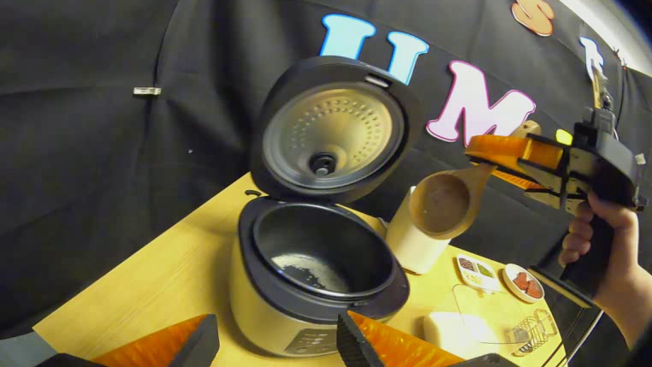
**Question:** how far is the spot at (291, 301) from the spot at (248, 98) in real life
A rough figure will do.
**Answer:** 0.72 m

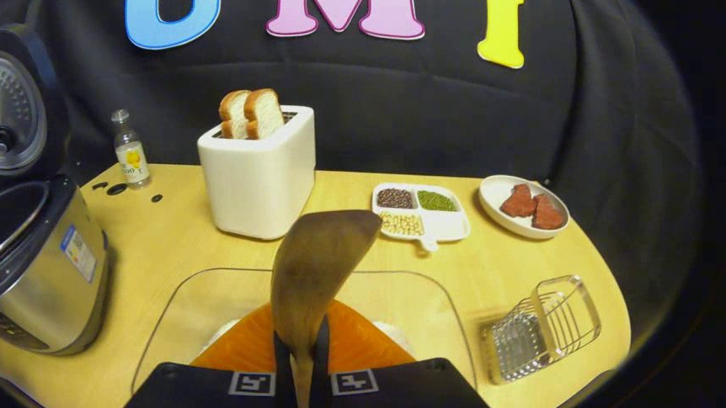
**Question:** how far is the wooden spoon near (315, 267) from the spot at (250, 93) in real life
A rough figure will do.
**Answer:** 0.33 m

